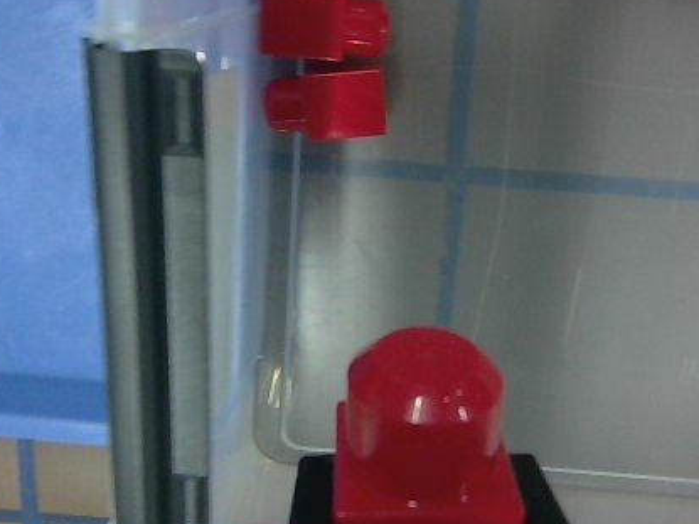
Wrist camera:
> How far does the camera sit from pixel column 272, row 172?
40.6 cm
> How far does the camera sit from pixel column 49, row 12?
38.2 cm
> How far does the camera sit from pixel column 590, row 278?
42.4 cm
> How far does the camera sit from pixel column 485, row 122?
39.5 cm
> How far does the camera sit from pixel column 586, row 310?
43.0 cm
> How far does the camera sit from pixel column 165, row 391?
26.1 cm
